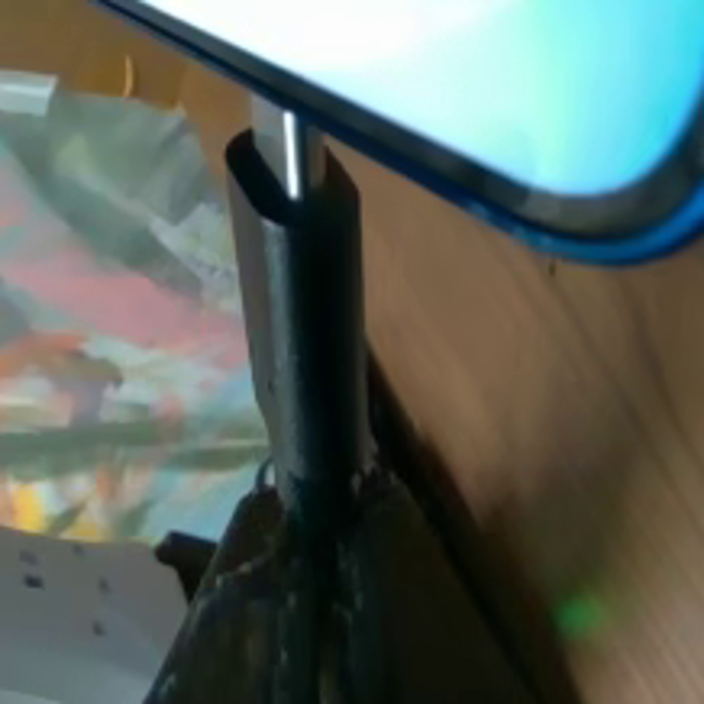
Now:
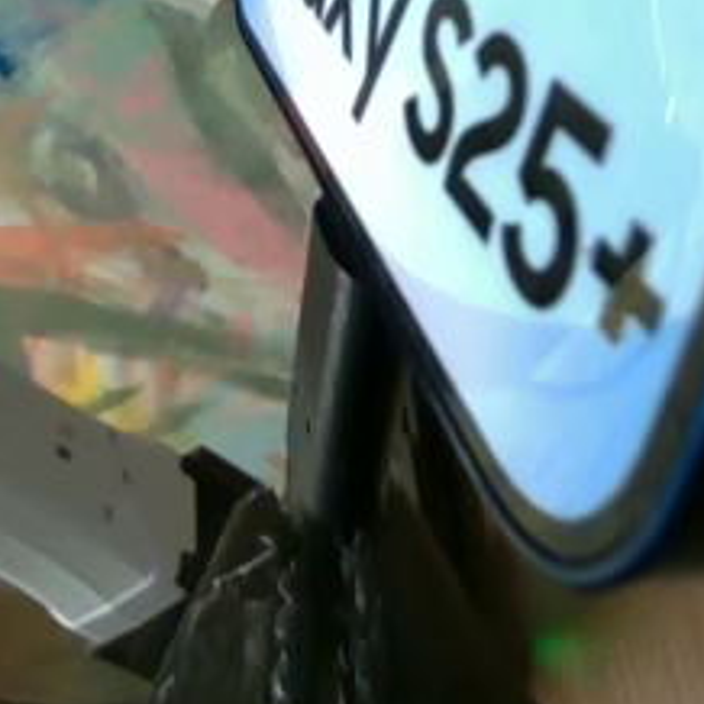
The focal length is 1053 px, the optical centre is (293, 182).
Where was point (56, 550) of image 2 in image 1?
[54, 690]
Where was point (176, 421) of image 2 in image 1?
[131, 524]
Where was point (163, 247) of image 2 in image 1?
[66, 353]
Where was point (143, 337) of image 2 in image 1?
[73, 451]
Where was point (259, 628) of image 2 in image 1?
on the gripper
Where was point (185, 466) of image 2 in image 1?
[160, 556]
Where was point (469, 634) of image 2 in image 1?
on the gripper
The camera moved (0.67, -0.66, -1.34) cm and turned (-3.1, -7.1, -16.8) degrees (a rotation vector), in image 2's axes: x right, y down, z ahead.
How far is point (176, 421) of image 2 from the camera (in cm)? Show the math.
Match in image 1: (131, 524)
Lens distortion: small
Corrected for the turn = (131, 524) rotated by (3.1, 7.1, 16.8) degrees = (182, 417)
Disparity in x = 182 - 176 = 6 px, too small to triangulate
Depth by eye ~ 131.3 cm
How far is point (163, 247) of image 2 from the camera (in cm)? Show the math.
Match in image 1: (66, 353)
Lens distortion: small
Corrected for the turn = (66, 353) rotated by (3.1, 7.1, 16.8) degrees = (169, 241)
Disparity in x = 169 - 163 = 6 px, too small to triangulate
Depth by eye ~ 111.7 cm
